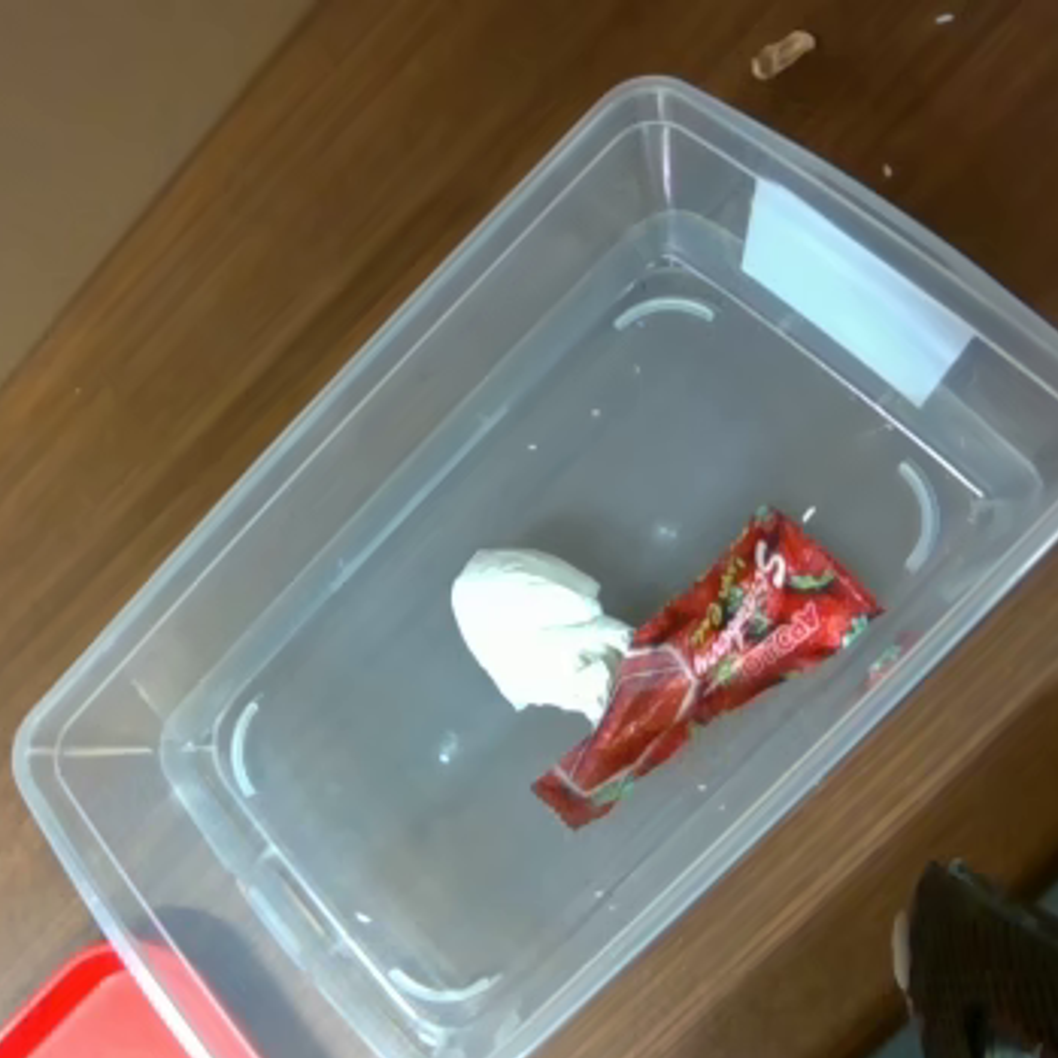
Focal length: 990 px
Planning a pinch grasp on the white napkin: how wide is it?
1: 1.4cm 2: 3.0cm 3: 13.4cm 4: 6.3cm
4
